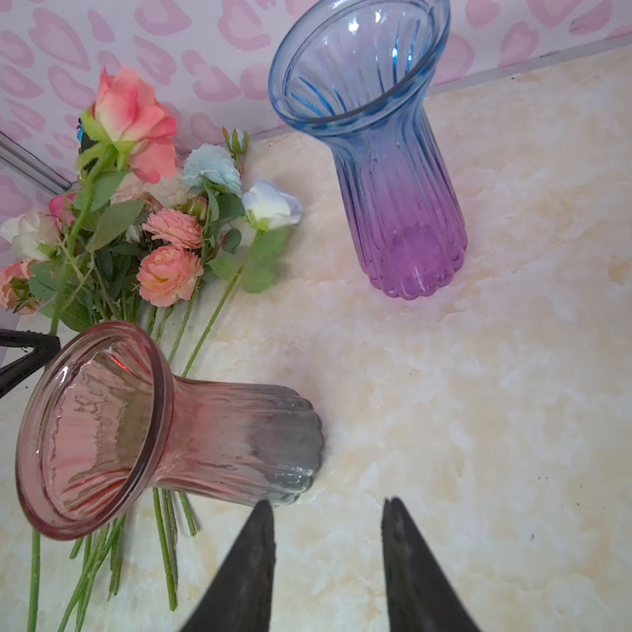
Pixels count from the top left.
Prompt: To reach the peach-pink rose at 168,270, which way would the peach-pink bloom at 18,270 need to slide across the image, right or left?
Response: right

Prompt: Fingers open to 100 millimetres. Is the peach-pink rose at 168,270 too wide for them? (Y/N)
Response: N.

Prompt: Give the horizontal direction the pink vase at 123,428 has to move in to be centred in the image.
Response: right

